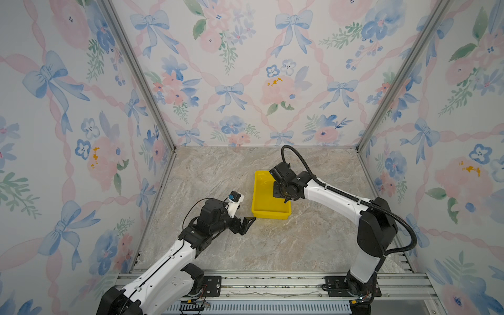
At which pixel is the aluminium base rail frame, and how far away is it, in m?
(327, 290), 0.744 m
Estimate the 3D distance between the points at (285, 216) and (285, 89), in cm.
62.3
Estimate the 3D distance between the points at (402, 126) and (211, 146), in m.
1.013
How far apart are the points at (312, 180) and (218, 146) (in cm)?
76.3
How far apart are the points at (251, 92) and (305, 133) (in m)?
0.414
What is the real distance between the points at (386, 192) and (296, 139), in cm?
56.3
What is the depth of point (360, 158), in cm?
121.6
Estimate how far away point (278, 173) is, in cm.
69.9
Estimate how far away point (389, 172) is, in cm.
99.7
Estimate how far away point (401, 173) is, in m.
0.919
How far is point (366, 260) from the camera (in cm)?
56.4
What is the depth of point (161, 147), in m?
1.144
